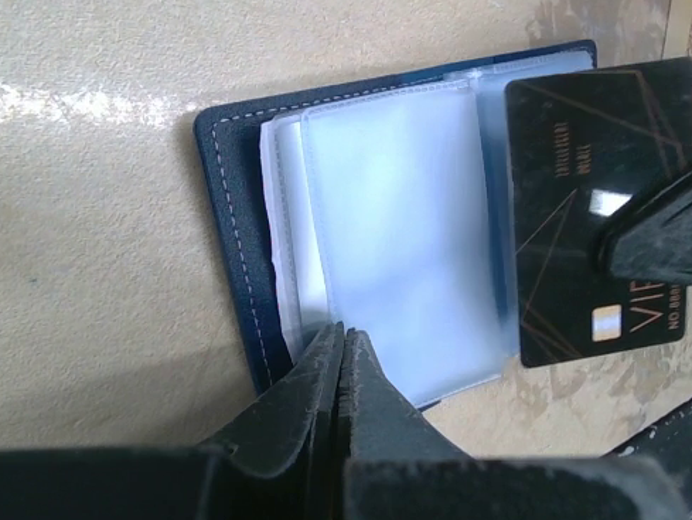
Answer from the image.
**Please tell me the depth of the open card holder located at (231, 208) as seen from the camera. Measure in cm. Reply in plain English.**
The camera sees the open card holder located at (231, 208) at a depth of 13.1 centimeters.

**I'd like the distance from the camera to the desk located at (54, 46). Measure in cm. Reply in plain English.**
The desk located at (54, 46) lies at roughly 11.0 centimeters from the camera.

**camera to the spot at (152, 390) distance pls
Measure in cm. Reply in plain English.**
The photo places the spot at (152, 390) at a depth of 13.0 centimeters.

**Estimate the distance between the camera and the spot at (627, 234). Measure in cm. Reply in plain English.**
The spot at (627, 234) lies at roughly 14.7 centimeters from the camera.

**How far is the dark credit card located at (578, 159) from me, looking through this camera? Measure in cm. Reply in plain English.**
The camera depth at the dark credit card located at (578, 159) is 14.9 centimeters.

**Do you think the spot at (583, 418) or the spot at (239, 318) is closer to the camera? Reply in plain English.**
Of the spot at (583, 418) and the spot at (239, 318), the one in front from the camera's view is the spot at (239, 318).

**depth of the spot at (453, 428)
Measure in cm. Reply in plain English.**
The photo places the spot at (453, 428) at a depth of 19.1 centimeters.

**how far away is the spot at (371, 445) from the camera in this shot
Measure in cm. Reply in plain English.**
The camera is separated from the spot at (371, 445) by 7.5 centimeters.

